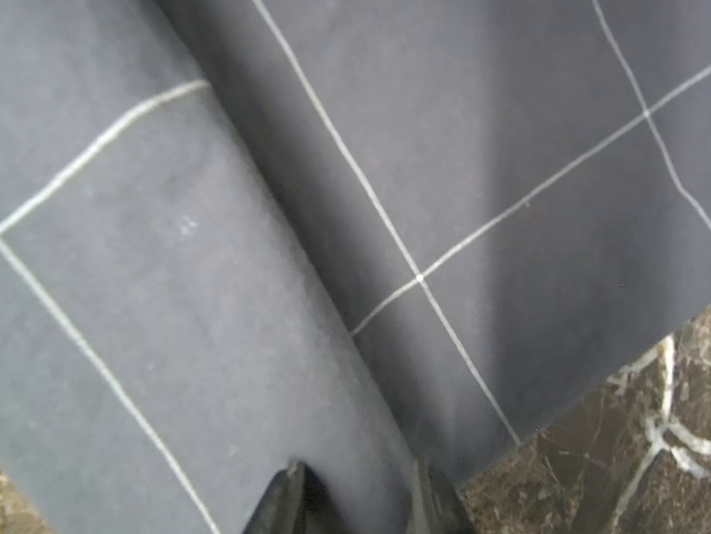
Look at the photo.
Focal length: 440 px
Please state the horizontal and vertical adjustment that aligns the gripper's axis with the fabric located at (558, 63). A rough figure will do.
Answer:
right 0.06 meters; up 0.07 meters
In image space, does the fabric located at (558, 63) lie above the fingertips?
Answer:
yes
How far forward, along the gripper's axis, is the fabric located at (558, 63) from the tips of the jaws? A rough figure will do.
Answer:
approximately 0.07 meters
